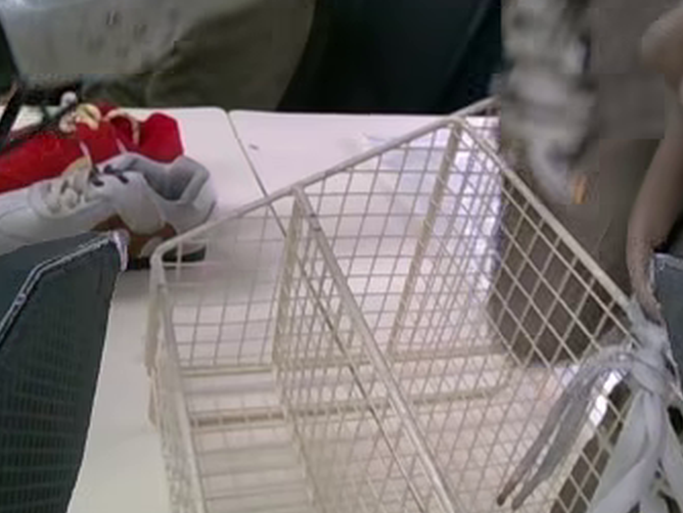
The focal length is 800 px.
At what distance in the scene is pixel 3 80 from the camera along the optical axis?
0.269 meters

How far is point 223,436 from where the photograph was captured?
0.403 meters

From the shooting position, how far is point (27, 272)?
3.10 inches

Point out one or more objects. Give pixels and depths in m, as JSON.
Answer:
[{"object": "grey-white shoe", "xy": [82, 207], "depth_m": 0.479}]

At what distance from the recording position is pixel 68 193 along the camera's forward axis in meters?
0.486

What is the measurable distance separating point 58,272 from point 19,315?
0.010 meters

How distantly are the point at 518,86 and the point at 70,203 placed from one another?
30.6cm

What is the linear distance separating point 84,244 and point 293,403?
1.118 feet

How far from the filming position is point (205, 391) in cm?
42.7

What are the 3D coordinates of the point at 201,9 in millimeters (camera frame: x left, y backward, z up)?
(48, -268, 84)

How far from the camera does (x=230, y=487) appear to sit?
0.377m

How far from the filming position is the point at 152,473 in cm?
37.8

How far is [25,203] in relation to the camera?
0.490m

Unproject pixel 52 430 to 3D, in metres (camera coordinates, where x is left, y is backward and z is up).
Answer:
(0.028, -0.078, -0.017)

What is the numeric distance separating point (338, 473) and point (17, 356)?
335mm
